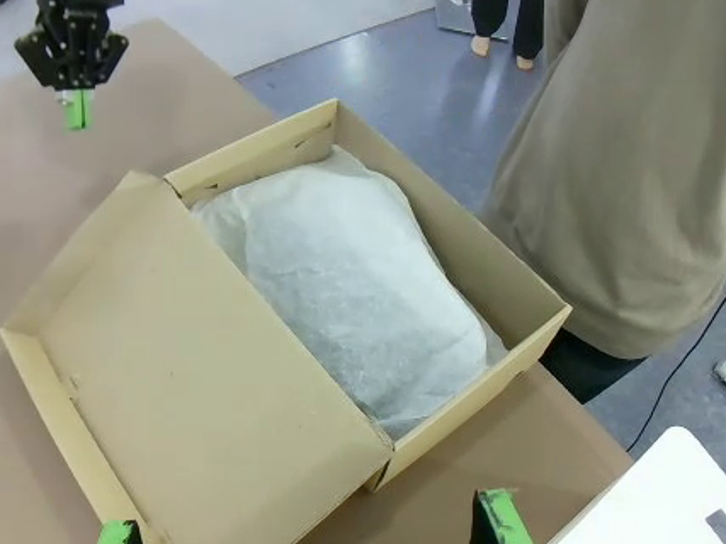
Q1. Which one is farther, camera-wise: the white tissue paper @ (325, 238) or the box @ (198, 425)?
a) the box
b) the white tissue paper
A1. b)

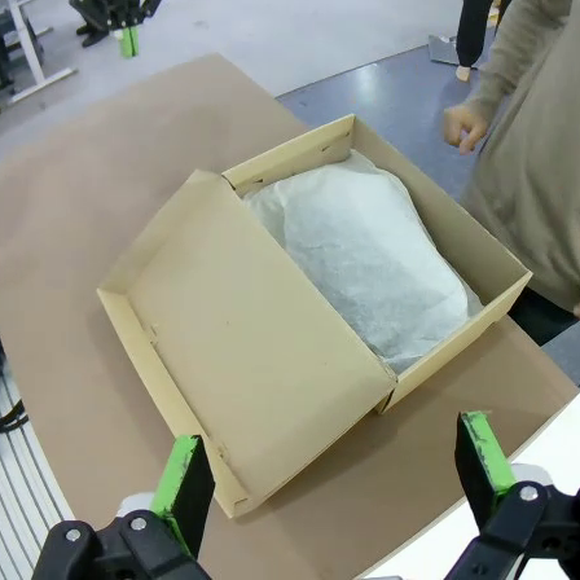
Q2. Which one is farther, camera-wise: the shoe @ (92, 42) or the white tissue paper @ (345, 220)?
a) the shoe
b) the white tissue paper
A2. a)

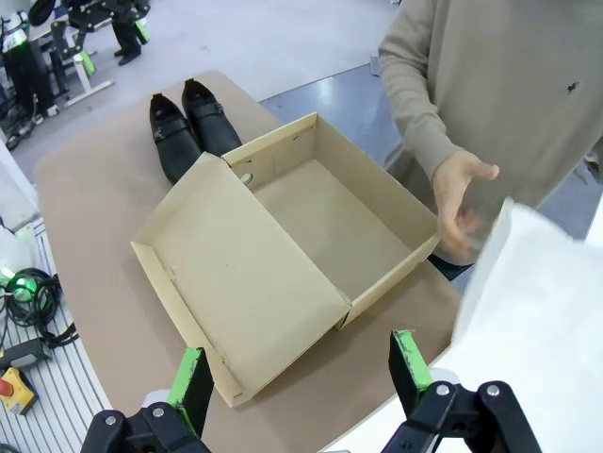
Q3. Which one is farther, camera-wise: the box @ (279, 238) or the shoe @ (214, 131)?
a) the box
b) the shoe
A3. b)

